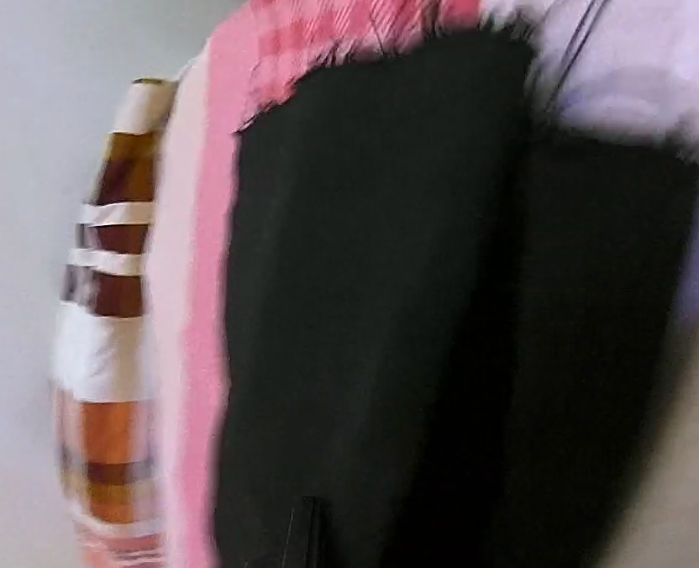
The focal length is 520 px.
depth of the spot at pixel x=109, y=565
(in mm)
About 585 millimeters from the camera.
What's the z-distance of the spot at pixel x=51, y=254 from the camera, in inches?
About 24.4 inches.
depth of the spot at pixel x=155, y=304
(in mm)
It's about 499 millimeters away.
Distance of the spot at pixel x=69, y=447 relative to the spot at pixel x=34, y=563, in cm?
Looks like 34.2 centimeters.
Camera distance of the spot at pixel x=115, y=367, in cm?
It's 54.8 centimeters away.
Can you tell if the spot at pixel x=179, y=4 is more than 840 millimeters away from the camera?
no
